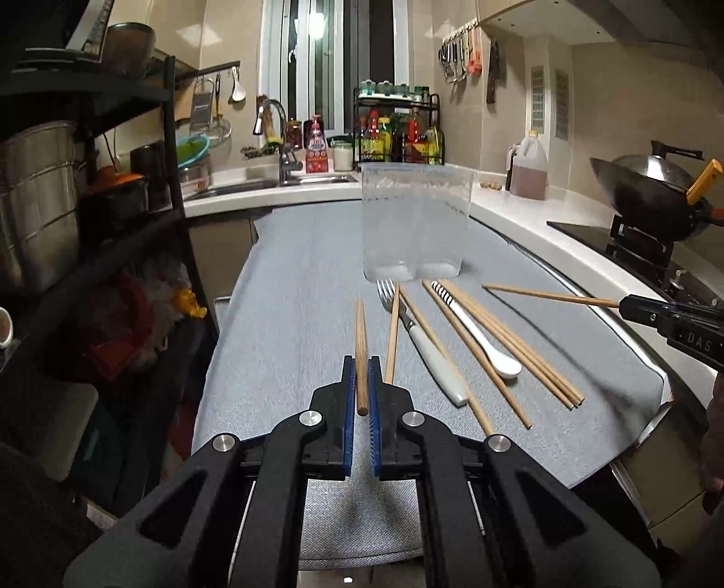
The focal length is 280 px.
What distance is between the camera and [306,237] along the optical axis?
54.1 cm

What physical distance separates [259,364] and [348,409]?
184mm

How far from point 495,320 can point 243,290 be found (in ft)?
1.076

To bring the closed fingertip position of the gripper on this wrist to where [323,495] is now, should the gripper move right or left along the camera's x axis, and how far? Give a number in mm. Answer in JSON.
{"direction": "left", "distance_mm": 24}

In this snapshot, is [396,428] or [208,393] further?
[208,393]

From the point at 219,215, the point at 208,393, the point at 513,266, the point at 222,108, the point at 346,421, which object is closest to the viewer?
the point at 346,421

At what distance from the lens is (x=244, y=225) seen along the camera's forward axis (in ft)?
2.570

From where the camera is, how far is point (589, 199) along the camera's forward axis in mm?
733

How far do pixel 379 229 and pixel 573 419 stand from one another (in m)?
0.305

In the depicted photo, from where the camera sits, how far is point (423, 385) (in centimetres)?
22.0

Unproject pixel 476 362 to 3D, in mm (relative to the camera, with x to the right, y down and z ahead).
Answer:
(107, 65, 240)

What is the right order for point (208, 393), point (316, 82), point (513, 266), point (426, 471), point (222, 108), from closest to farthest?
point (426, 471) < point (208, 393) < point (513, 266) < point (222, 108) < point (316, 82)

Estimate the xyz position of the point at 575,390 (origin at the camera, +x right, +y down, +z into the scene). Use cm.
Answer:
(19.7, 8.9, 18.9)

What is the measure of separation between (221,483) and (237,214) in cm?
84.7

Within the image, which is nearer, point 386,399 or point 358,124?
point 386,399

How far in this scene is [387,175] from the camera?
0.999 ft

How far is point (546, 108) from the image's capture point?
2.275 ft

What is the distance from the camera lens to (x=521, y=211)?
0.584m

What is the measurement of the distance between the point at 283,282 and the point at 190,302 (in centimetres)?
64.1

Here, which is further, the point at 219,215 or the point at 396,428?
the point at 219,215

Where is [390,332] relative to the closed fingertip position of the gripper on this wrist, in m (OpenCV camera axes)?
(0.028, 0.004, 0.147)

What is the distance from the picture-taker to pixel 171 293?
77.1 cm

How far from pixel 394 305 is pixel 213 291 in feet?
2.602

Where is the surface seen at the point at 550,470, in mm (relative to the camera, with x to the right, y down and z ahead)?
(134, 126, 134)

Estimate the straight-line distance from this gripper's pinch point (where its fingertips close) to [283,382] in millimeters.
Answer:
118

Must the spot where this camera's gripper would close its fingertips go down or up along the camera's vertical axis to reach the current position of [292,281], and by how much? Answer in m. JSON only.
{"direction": "up", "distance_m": 0.053}

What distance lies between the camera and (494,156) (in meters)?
0.886
